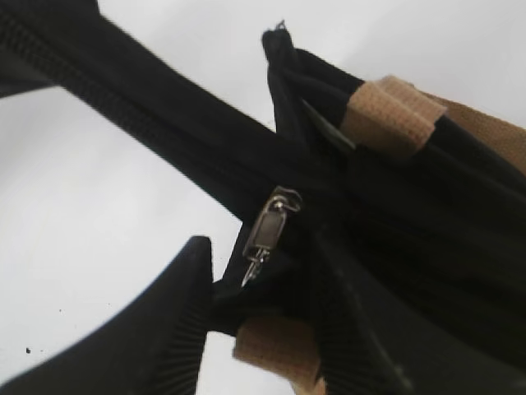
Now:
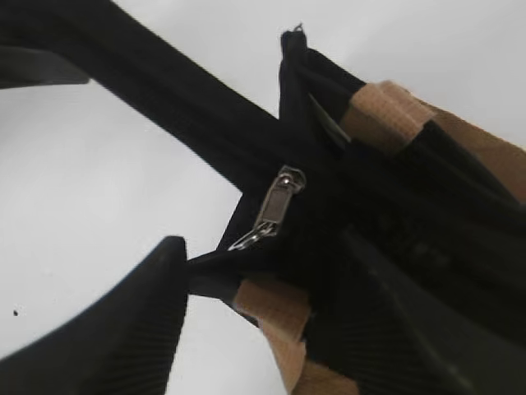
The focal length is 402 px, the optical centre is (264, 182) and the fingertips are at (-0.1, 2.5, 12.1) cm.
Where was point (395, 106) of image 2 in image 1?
[400, 105]
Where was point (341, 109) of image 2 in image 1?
[339, 114]
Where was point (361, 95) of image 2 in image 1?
[359, 96]
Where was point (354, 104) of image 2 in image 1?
[352, 107]
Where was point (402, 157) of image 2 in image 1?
[414, 162]
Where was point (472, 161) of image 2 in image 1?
[496, 160]
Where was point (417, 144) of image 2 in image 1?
[430, 147]
